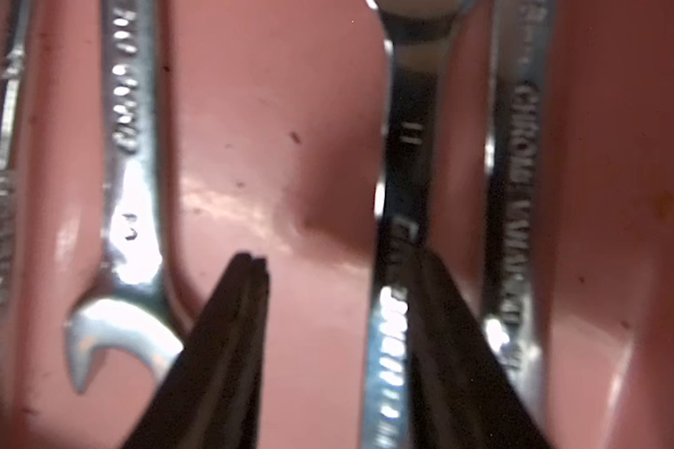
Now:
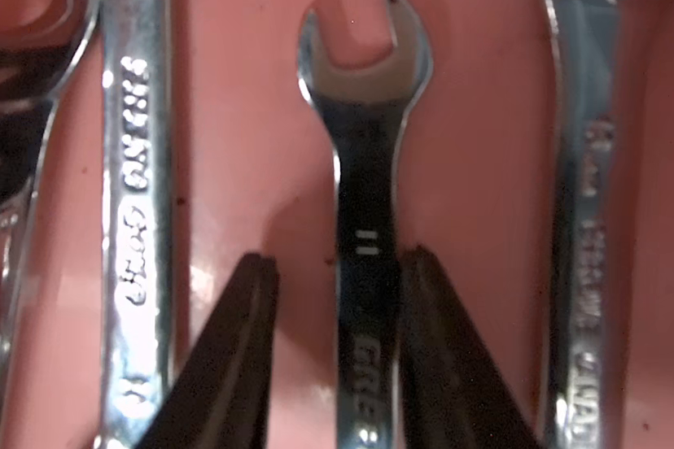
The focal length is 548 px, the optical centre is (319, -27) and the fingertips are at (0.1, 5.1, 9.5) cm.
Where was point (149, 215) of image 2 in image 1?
[139, 76]
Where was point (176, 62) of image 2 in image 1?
out of view
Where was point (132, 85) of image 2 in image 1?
out of view
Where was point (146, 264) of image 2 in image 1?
[138, 118]
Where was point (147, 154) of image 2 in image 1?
[136, 24]
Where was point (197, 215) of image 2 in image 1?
[182, 78]
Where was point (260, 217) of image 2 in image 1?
[242, 82]
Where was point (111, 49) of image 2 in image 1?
out of view
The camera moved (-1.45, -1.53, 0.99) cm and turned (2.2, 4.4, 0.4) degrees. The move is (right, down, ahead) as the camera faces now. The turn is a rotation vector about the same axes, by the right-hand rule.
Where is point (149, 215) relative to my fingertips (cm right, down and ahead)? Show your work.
Same point in image 1: (139, 76)
Lens distortion: small
Corrected for the turn = (139, 76) rotated by (-2.2, -4.4, -0.4) degrees = (90, 103)
Parallax in y = 103 - 215 = -112 px
Pixels from centre = 103 - (-27) = 130 px
Depth = (focal length * move down - pixels from centre * move ahead) / parallax = (548 * (-1.53) - 130 * 0.99) / (-112) = (-838.44 - 128.7) / (-112) = -967.14 / (-112) = 8.6 cm
Right of the camera ~ -2.7 cm
Down from the camera ~ 3.6 cm
Offset = (right, down, depth) - fingertips = (-2.7, 3.6, 8.6) - (0.1, 5.1, 9.5) = (-2.8, -1.5, -0.9) cm
Between the fingers? maybe
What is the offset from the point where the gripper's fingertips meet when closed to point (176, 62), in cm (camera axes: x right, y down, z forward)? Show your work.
Same point in image 1: out of view, so can't triangulate
Depth ~ 9.7 cm
Right of the camera = (x - centre x) * depth / focal length = (176 - 319) * 9.7 / 548 = -2.5 cm
Down from the camera = (y - centre y) * depth / focal length = (62 - (-27)) * 9.7 / 548 = 1.6 cm
Offset = (right, down, depth) - fingertips = (-2.5, 1.6, 9.7) - (0.1, 5.1, 9.5) = (-2.6, -3.5, 0.2) cm
Between the fingers? no
